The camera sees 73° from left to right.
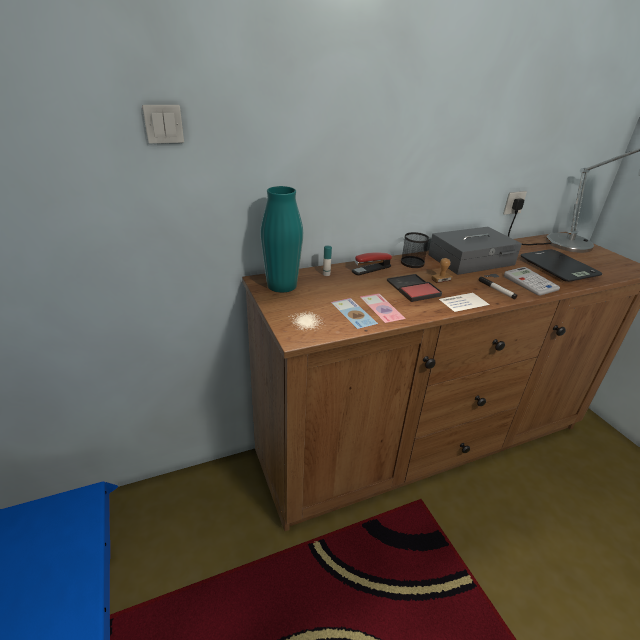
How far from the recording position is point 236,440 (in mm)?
1721

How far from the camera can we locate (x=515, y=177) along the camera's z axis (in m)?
1.57

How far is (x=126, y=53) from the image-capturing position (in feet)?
3.15

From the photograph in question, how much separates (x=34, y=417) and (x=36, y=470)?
0.23 meters

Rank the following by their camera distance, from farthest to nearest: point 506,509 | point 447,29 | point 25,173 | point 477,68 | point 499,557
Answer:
point 506,509
point 499,557
point 477,68
point 447,29
point 25,173

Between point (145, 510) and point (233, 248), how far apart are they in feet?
3.26

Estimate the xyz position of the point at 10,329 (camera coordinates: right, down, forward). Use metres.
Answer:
(-0.842, 0.026, 1.168)

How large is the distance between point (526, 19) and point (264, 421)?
4.904 feet

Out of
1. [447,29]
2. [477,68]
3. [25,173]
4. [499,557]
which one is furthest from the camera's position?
[499,557]

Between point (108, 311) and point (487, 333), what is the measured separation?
3.711 feet

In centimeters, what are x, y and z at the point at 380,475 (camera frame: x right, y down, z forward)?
(21.3, 54.8, 151.3)

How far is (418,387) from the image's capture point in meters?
1.32

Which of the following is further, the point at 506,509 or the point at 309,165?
the point at 506,509

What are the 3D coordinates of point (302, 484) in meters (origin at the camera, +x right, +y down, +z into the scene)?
(-0.055, 0.517, 1.350)

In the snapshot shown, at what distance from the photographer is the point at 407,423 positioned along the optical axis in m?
1.40

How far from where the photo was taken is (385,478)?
1.54 meters

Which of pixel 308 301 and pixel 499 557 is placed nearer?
pixel 308 301

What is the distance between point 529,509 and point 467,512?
0.24 m

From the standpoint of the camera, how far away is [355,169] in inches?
51.78

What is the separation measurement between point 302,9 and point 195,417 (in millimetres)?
1303

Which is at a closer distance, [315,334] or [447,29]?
[315,334]

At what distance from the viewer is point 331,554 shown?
1.42m

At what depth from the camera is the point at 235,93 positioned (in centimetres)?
108.3
